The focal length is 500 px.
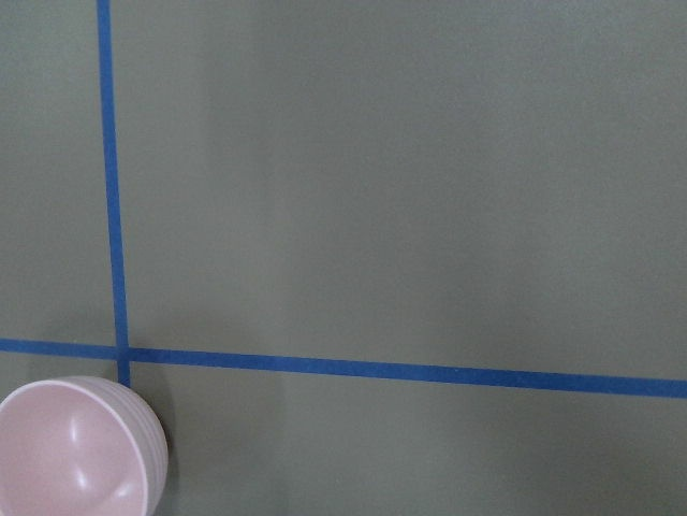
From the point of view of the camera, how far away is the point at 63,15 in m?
0.342

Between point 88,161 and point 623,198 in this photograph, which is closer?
point 623,198

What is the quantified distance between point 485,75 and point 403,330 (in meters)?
0.155

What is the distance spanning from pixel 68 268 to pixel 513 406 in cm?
31.6

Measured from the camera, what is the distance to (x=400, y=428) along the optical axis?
1.009ft

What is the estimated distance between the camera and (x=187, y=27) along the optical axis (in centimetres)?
32.0

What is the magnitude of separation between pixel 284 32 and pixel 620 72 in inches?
7.58

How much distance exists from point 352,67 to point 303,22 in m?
0.042

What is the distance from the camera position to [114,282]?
0.349 m

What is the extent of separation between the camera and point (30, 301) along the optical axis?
0.368 m

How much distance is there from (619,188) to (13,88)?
1.337 feet

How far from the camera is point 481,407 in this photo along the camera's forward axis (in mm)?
295

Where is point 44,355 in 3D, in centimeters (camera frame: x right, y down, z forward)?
(-22.3, 7.4, 36.9)

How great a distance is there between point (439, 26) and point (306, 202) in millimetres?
128

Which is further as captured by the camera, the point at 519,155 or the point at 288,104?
the point at 288,104

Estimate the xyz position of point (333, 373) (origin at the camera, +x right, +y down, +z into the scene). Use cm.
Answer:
(-0.7, 7.5, 31.5)

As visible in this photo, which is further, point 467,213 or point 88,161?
point 88,161

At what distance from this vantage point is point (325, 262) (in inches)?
12.23

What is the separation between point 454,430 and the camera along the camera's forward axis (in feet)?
0.982

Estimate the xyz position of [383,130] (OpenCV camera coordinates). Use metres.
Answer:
(0.024, -0.075, 0.295)

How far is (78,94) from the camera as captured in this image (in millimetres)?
344
